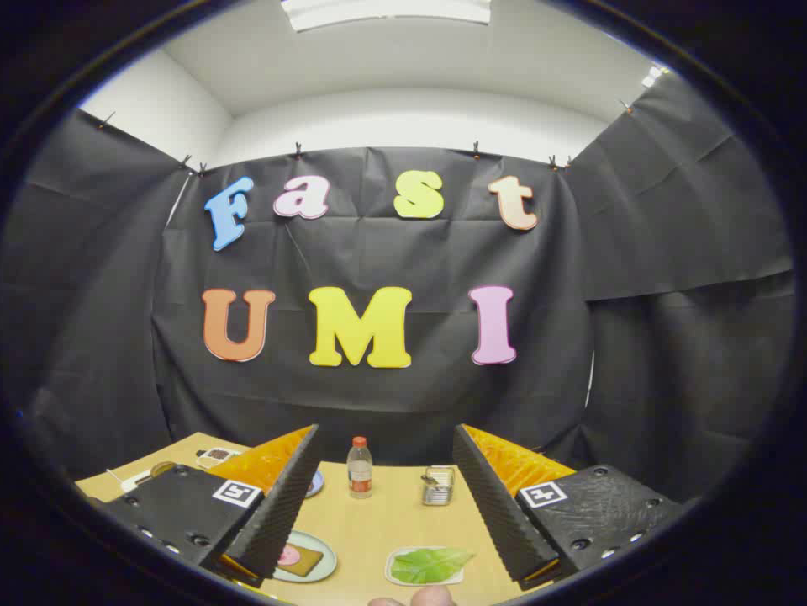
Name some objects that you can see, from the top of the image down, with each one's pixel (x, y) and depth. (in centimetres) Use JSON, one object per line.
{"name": "orange letter", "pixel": [509, 193], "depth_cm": 91.6}
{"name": "yellow letter", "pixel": [419, 196], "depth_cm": 94.7}
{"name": "blue letter", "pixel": [231, 203], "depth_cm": 96.6}
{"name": "pink letter", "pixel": [309, 203], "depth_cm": 95.9}
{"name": "black curtain", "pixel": [437, 225], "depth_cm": 93.3}
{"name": "pink letter", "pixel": [491, 301], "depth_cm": 89.3}
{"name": "orange letter", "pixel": [217, 301], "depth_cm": 91.5}
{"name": "yellow letter", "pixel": [382, 321], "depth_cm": 92.2}
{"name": "clear plastic bottle", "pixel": [359, 458], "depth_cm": 54.5}
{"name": "small metal tray", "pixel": [440, 495], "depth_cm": 51.8}

